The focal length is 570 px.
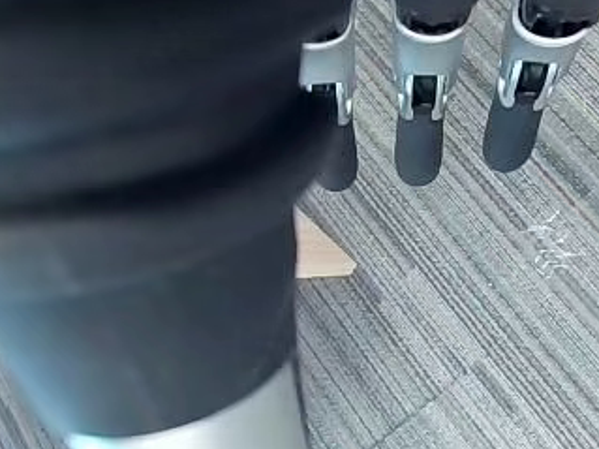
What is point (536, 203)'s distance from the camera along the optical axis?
1.988ft

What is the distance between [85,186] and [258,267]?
1.8 cm

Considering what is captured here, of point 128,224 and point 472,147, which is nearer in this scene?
point 128,224

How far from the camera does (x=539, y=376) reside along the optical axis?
58.9 cm

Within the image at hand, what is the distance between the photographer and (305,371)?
76.7 cm

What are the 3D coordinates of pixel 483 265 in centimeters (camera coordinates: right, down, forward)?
(20.6, 4.6, 63.3)

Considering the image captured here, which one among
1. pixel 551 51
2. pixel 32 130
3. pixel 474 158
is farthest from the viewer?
pixel 474 158

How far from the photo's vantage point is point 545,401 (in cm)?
58.4

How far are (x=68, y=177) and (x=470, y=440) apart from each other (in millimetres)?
673

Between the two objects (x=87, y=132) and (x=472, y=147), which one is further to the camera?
(x=472, y=147)

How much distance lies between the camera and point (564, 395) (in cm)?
57.3

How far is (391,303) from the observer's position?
696 millimetres

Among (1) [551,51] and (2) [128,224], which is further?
(1) [551,51]

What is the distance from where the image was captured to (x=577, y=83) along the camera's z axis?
0.592 metres

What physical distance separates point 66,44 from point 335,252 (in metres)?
0.640

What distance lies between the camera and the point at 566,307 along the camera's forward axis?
0.581 meters

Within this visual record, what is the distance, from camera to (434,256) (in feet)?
2.188

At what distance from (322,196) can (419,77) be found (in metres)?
0.609

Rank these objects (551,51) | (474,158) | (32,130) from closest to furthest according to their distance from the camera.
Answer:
(32,130) < (551,51) < (474,158)

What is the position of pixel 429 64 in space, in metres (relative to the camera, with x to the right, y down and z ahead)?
(0.032, -0.040, 0.148)

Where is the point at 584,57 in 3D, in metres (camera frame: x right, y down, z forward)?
(0.290, -0.170, 0.589)

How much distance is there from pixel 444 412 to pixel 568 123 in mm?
350

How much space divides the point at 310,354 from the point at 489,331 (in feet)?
0.817
